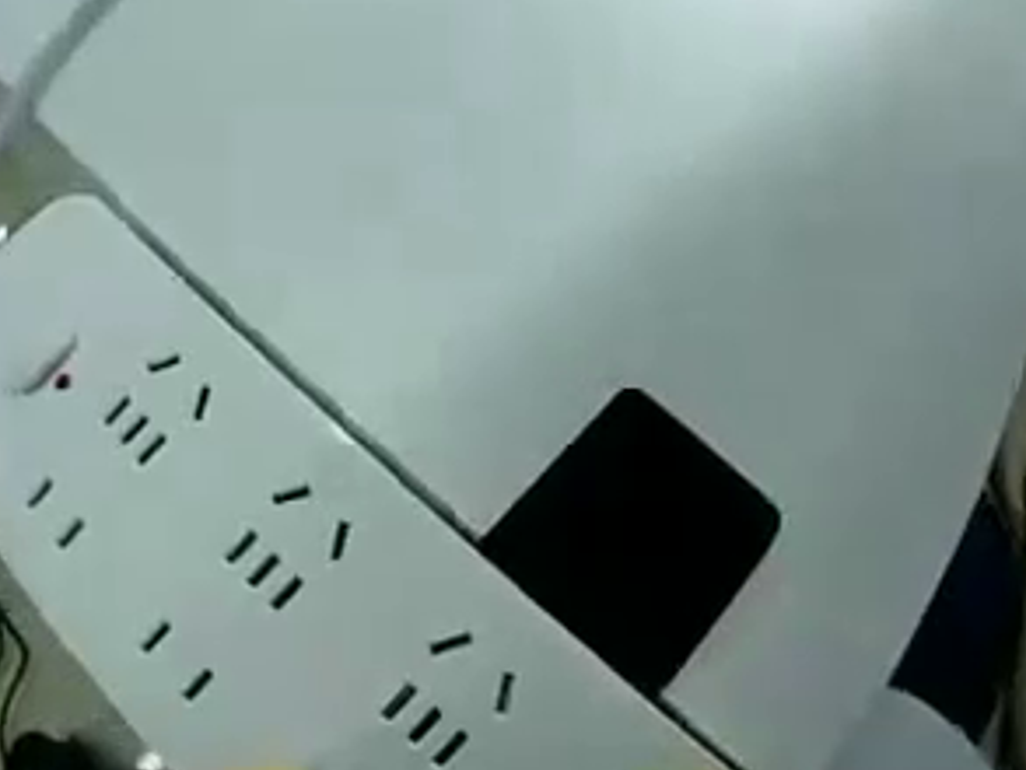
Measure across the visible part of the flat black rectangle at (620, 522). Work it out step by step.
Physical size ≈ 5.0 cm
Edge pixels: (552, 463), (722, 609)
Size in pixels = √((722 - 552)² + (609 - 463)²) = 224 px
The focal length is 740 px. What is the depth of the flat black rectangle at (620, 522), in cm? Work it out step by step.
Distance = focal length × physical size / size in pixels = 740 × 5.0 / 224 = 16.5 cm
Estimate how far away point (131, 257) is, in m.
0.16
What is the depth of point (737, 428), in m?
0.17
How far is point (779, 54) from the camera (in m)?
0.23
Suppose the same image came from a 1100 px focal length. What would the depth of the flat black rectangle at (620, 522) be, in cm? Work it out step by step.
Distance = focal length × physical size / size in pixels = 1100 × 5.0 / 224 = 24.6 cm
